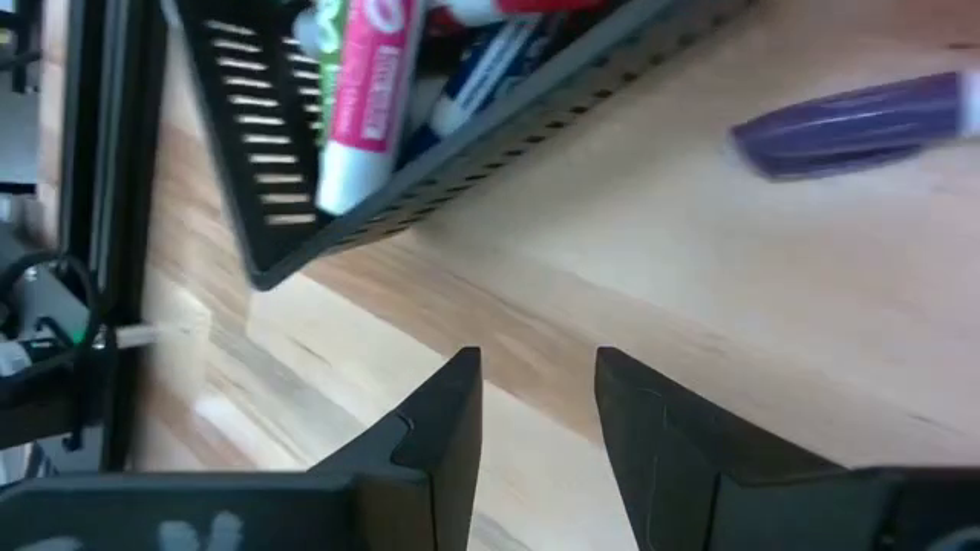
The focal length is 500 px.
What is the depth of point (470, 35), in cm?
13.2
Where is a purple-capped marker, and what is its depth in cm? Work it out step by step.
Pixel: (852, 130)
Edge pixels: (853, 92), (869, 166)
Size in the image = sqrt((869 - 853)**2 + (166 - 92)**2) = 76 px
Actual size ~ 1.6 cm
Distance = focal length * actual size / size in the image = 500 * 1.6 / 76 = 10.5 cm
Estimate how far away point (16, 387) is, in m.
0.267
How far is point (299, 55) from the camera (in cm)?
17.2
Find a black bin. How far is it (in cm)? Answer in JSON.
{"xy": [256, 84], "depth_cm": 15.7}
